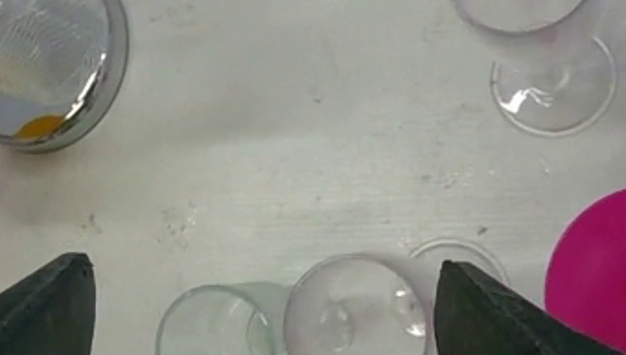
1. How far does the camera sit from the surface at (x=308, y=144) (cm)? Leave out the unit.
52
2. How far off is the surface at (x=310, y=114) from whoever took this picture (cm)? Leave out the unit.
52
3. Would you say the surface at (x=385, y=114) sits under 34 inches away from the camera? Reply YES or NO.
YES.
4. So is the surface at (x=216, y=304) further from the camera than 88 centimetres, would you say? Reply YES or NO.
NO.
